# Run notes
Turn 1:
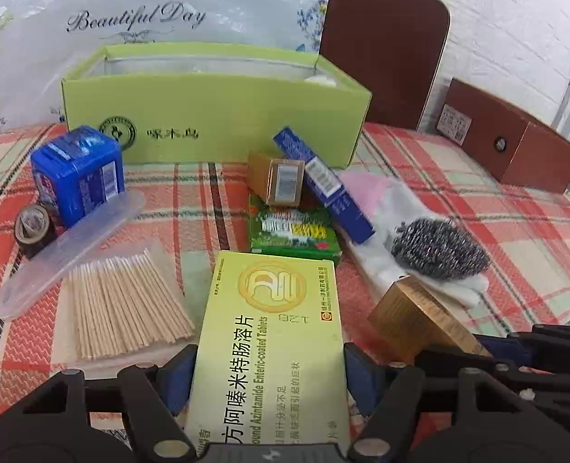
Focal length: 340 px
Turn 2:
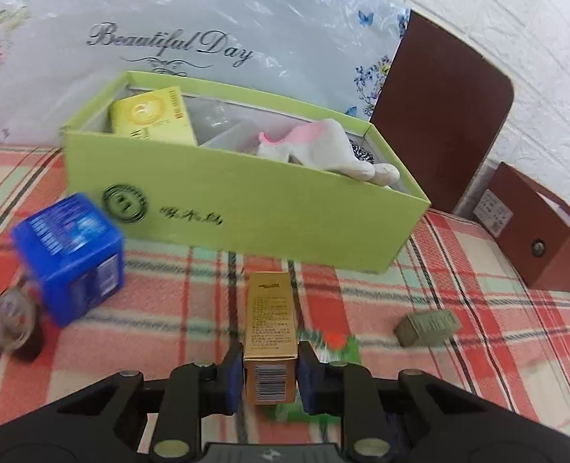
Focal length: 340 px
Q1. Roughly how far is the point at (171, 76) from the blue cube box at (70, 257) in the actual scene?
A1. ~23.4cm

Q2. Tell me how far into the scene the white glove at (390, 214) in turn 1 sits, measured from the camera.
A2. ~27.1cm

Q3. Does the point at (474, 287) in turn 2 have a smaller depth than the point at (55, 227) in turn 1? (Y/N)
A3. N

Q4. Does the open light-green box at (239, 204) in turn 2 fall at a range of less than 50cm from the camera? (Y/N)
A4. Y

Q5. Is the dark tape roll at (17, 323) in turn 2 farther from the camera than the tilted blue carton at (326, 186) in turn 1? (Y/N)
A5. N

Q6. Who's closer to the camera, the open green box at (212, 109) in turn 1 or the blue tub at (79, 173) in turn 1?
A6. the blue tub

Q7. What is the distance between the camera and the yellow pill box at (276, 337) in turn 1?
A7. ~14.2cm

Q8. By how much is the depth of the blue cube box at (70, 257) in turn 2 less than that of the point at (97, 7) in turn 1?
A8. 13.9cm

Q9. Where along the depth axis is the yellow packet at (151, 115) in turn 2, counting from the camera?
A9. ~26.6cm

